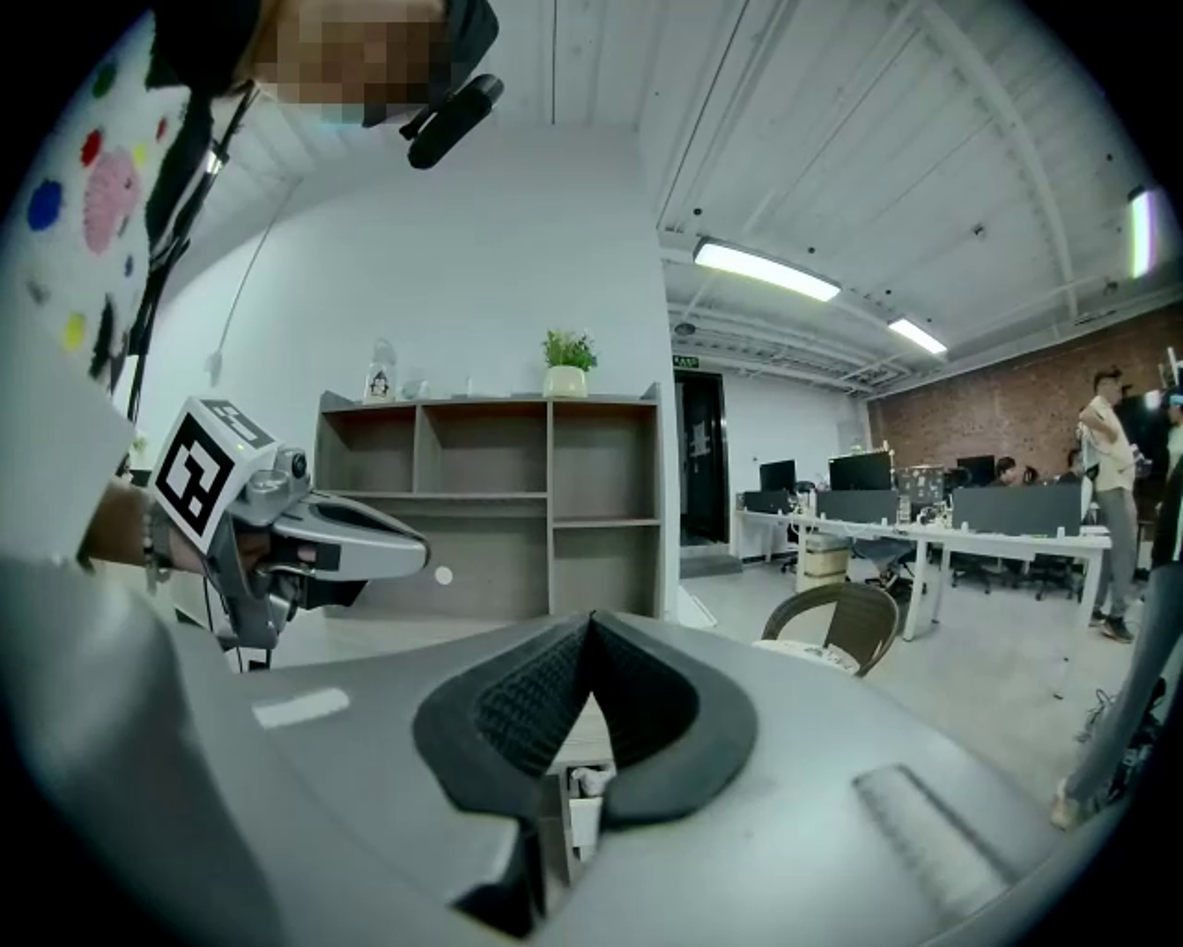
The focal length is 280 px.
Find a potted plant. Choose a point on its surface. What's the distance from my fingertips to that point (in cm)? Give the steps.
Where the fingertips would meet: pixel (575, 601), depth ≈ 10.7 cm
Potted plant: pixel (568, 350), depth ≈ 60.7 cm
Ahead = object depth - fingertip depth = 60.7 - 10.7 = 50.0 cm
Right of the fingertips ≈ -4.8 cm
Down from the fingertips ≈ -32.8 cm
Distance = √(ahead² + right² + down²) = √(50.0² + (-4.8)² + (-32.8)²) = 60.0 cm
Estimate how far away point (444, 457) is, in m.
0.69
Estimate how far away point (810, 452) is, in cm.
358.5
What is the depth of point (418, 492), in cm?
56.9
